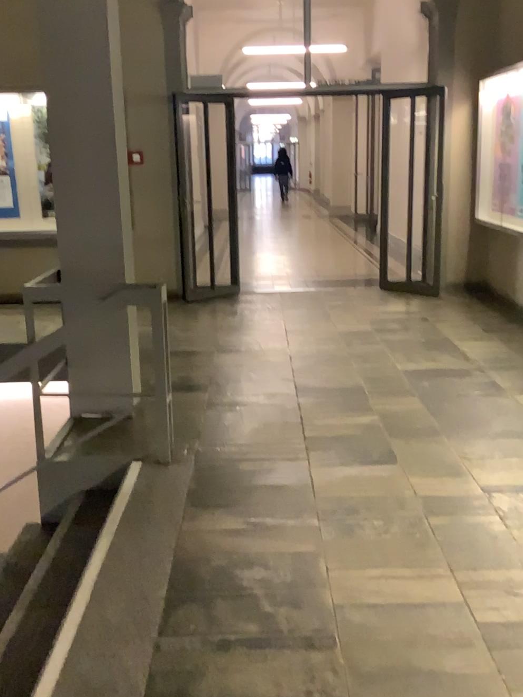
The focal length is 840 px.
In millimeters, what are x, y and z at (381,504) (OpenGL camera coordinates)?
(517, -677, -3631)

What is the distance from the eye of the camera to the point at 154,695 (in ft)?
7.86

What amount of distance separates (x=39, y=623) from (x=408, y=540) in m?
1.42

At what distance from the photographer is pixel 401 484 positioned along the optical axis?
383 centimetres

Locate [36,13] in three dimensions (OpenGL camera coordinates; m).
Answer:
(-1.22, 1.82, -4.59)

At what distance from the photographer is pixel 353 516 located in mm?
3520

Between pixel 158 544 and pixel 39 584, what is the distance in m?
0.49

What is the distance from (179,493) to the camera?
3.83 metres

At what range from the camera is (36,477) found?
14.3 ft

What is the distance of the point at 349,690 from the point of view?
7.84 feet

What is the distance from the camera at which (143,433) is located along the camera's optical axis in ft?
15.1

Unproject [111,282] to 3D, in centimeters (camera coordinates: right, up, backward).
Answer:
(-85, 37, -477)

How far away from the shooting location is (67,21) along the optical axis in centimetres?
453

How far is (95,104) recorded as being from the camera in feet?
15.1

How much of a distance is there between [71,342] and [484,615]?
2.59m
